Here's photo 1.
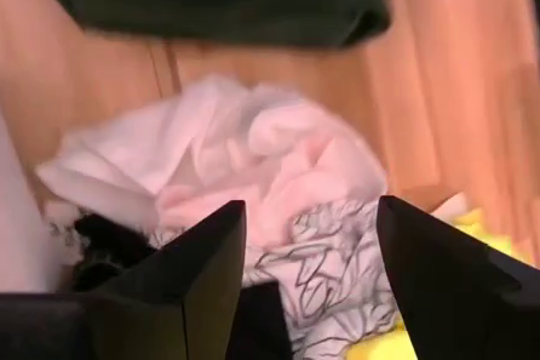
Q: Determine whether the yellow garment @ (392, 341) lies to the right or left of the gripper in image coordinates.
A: right
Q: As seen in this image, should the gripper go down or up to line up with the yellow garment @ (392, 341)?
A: down
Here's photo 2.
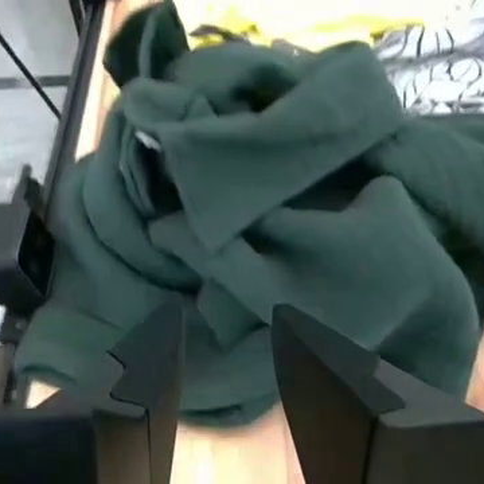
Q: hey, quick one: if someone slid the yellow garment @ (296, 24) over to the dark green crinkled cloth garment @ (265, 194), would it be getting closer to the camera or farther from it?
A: closer
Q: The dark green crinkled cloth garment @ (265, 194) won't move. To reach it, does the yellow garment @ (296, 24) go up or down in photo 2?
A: down
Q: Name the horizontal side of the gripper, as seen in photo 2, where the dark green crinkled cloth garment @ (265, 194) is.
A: right
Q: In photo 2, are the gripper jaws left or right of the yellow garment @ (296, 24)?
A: left
